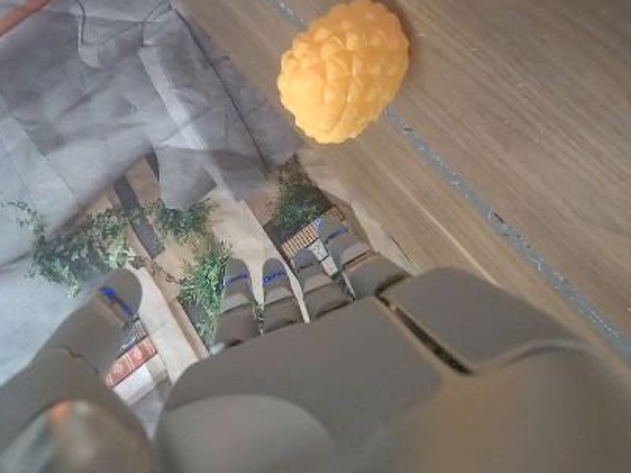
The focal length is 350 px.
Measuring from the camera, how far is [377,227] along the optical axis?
0.602 m

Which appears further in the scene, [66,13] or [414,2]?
[66,13]

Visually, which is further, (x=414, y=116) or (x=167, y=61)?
(x=167, y=61)

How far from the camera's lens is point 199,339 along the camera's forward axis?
55.5cm

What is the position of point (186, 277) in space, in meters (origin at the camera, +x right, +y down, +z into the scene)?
(-0.220, 0.063, 0.569)

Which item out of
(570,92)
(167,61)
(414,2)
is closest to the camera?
(570,92)

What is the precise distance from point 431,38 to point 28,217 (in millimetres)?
742

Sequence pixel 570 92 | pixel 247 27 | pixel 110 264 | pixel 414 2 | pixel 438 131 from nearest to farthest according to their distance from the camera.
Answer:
pixel 570 92 → pixel 414 2 → pixel 438 131 → pixel 247 27 → pixel 110 264

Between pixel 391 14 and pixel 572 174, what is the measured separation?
0.154m

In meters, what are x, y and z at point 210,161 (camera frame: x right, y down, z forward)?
(-0.198, -0.128, 0.630)

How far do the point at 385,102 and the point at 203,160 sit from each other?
17.57 inches

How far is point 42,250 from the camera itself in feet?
1.865

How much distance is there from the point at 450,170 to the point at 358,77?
143mm

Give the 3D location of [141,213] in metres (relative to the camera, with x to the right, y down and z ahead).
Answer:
(-0.311, -0.038, 0.585)

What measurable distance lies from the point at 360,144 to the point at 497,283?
21.6 cm

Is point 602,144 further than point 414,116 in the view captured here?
No

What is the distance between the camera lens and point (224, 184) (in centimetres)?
59.7

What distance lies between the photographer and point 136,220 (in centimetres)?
57.9

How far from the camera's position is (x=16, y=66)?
64.4 cm

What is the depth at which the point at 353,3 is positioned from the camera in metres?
0.259

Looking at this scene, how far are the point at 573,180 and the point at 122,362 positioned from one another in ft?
1.995

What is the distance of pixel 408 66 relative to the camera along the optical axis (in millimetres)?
293

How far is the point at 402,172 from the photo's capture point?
0.419 m
